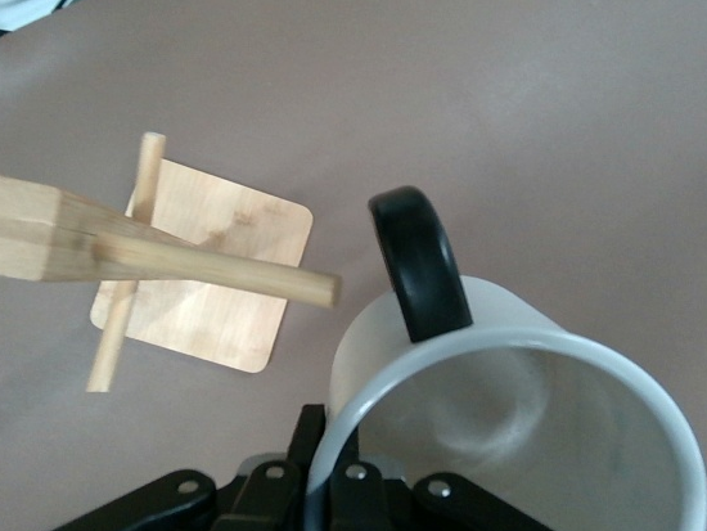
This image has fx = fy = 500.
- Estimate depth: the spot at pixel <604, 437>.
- Roughly 15.6 cm.
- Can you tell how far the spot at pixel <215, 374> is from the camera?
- Somewhere near 46.1 cm.
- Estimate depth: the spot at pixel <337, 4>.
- It's about 48.7 cm away.
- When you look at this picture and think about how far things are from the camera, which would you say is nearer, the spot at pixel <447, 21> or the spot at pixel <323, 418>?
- It looks like the spot at pixel <323, 418> is nearer.
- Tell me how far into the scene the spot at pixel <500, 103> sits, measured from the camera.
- I'd estimate 50.7 cm.
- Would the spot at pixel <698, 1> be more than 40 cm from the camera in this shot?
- yes
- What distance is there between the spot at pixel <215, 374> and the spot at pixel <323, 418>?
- Somewhere around 33.4 cm.
